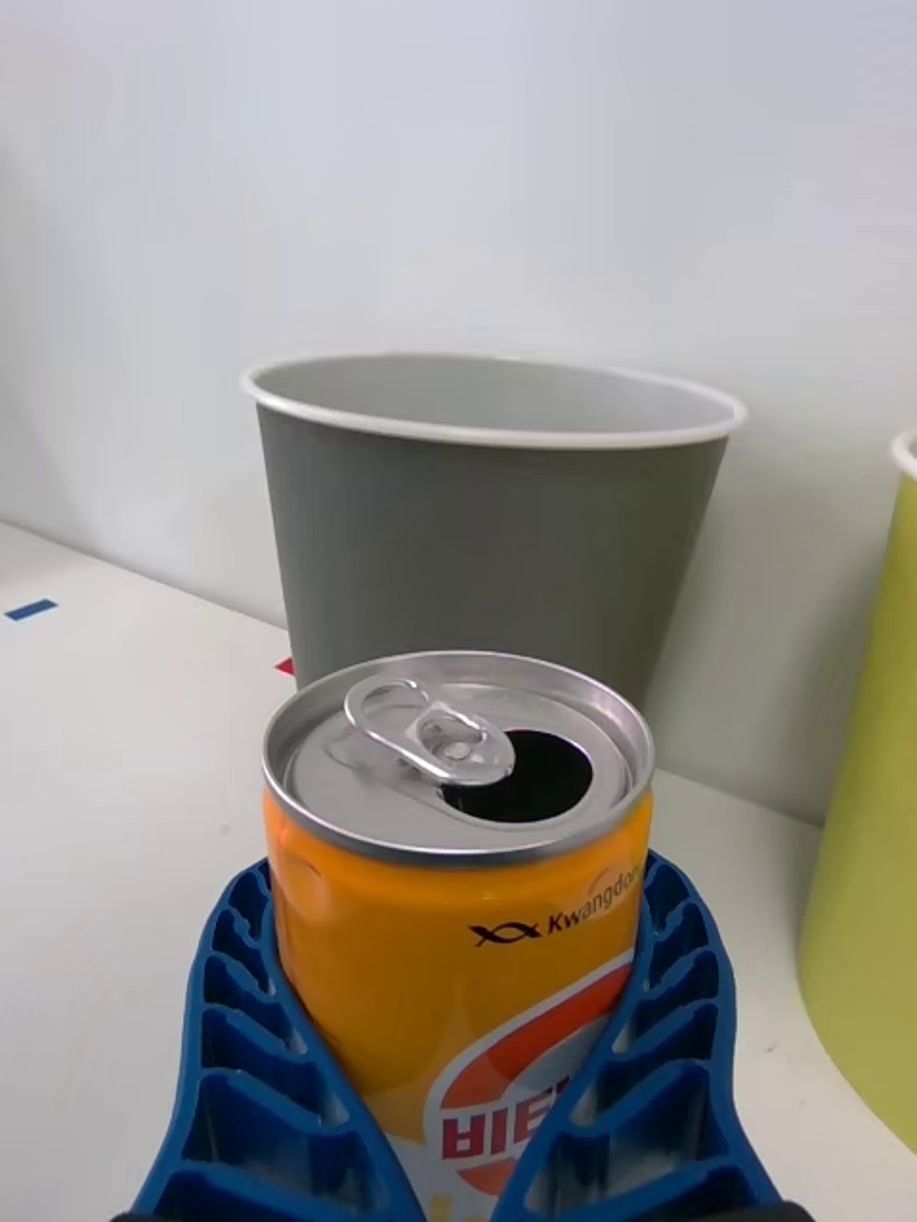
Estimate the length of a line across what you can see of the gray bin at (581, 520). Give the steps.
Real size ≈ 16.8 cm
Edges: (273, 512), (694, 539)
Size in the image = √((694 - 273)² + (539 - 512)²) = 422 px
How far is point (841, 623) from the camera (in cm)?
39.0
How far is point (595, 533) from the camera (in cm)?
25.9
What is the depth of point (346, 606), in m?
0.291
